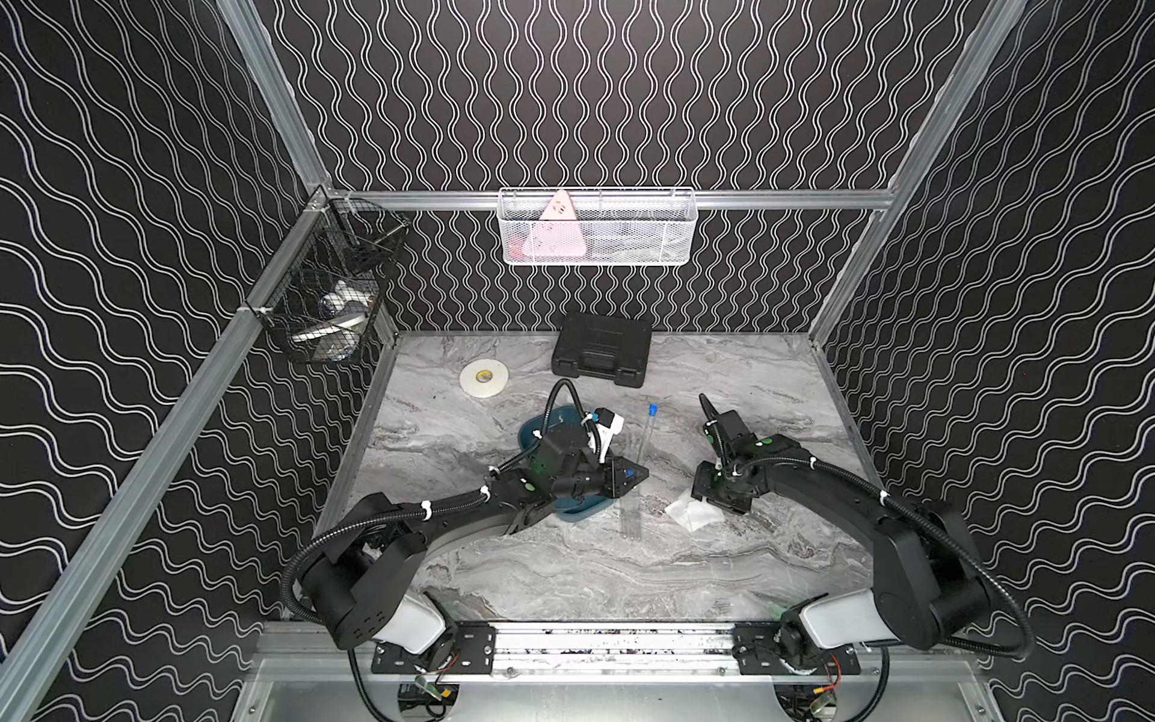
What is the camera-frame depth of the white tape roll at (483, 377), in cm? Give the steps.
Edge pixels: (467, 393), (499, 361)
Real span ≈ 11.5 cm
Span in pixels = √((499 − 467)² + (393 − 361)²) = 45 px
Focal length ≈ 450 px
Depth = focal length × real span / span in pixels = 450 × 11.5 / 45 = 115.0 cm
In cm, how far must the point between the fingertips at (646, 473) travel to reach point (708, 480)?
11.6
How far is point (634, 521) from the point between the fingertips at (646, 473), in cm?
15.6
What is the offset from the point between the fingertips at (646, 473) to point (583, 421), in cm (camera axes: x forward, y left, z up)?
-5.1, 11.3, 9.7
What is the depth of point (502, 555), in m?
0.865
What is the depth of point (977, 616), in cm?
44.3
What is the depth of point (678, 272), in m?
1.129
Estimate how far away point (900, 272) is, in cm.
95.1
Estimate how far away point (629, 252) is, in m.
0.916
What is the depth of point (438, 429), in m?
1.051
